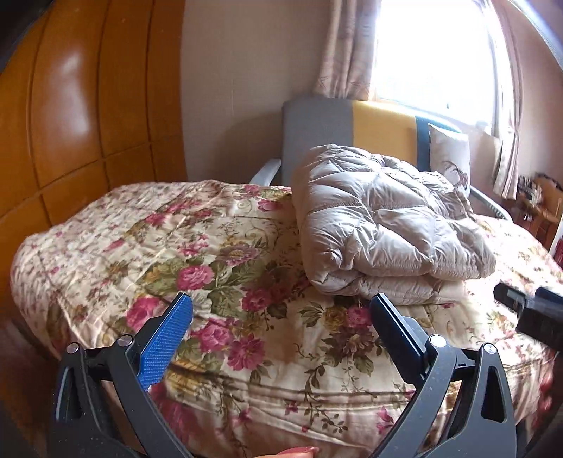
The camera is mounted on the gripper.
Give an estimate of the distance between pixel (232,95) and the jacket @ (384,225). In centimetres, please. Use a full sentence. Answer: The Euclidean distance from pixel (232,95) to the jacket @ (384,225) measures 144.8 cm.
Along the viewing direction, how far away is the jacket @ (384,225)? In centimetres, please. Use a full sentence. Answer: Seen from the camera, the jacket @ (384,225) lies at a depth of 21.9 cm.
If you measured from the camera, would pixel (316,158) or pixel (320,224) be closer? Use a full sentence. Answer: Comparing pixel (316,158) and pixel (320,224), the smaller distance from the camera belongs to pixel (320,224).
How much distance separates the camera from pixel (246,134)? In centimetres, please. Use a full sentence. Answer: In camera coordinates, pixel (246,134) has a depth of 134.3 cm.
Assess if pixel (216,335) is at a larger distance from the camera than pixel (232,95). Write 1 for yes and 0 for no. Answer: 0
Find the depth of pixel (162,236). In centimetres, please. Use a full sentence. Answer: Pixel (162,236) appears at a camera distance of 38.5 cm.
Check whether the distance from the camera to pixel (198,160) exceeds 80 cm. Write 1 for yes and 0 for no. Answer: 1
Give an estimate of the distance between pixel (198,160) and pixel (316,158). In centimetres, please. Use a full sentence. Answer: The straight-line distance between pixel (198,160) and pixel (316,158) is 137.2 cm.
